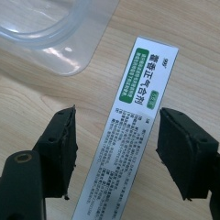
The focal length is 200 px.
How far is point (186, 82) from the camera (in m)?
0.215
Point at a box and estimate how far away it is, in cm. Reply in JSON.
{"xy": [136, 124], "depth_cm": 12.2}
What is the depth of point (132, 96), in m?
0.124
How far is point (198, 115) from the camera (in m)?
0.211
